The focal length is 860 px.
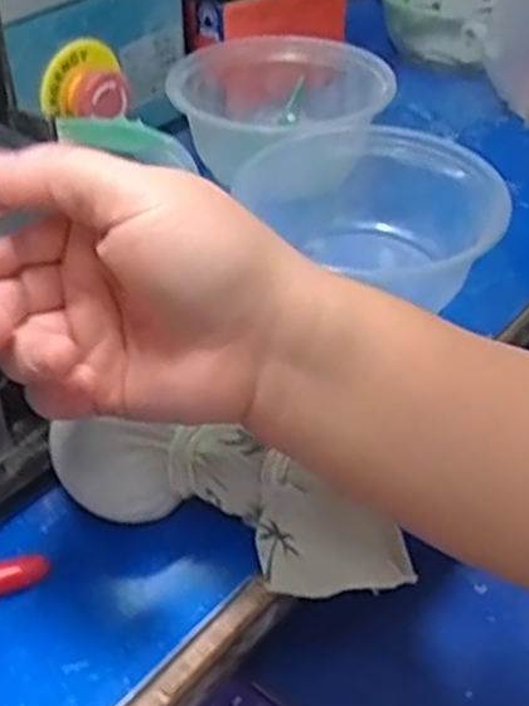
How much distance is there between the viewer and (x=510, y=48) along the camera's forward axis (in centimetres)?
58.0

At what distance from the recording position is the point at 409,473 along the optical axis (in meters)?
0.275

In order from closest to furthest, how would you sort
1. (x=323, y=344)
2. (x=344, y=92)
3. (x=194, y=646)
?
(x=323, y=344)
(x=194, y=646)
(x=344, y=92)

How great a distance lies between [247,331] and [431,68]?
0.489 metres

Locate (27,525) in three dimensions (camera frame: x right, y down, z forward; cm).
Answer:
(-9.8, 7.1, 35.3)

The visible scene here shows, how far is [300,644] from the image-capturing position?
1.482 ft

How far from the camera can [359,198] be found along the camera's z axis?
1.696 feet

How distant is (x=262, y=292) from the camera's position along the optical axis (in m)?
0.246

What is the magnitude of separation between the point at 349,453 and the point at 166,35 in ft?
1.200

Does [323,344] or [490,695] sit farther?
[490,695]

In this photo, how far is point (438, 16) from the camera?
659mm

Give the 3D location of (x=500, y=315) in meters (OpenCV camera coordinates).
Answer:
(0.126, -0.020, 0.459)

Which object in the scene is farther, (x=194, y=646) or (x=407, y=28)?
(x=407, y=28)

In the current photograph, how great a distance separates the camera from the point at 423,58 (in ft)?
2.187

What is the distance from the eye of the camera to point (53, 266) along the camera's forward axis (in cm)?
27.1

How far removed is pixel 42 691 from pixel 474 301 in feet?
0.962

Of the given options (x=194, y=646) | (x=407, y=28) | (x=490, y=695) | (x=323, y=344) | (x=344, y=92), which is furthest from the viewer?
(x=407, y=28)

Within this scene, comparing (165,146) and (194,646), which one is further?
(165,146)

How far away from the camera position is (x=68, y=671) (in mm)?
307

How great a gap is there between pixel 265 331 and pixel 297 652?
25.9cm

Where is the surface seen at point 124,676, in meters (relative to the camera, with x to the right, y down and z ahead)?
(-0.050, 0.116, 0.305)

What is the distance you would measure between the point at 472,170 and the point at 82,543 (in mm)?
276

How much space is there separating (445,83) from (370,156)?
193mm
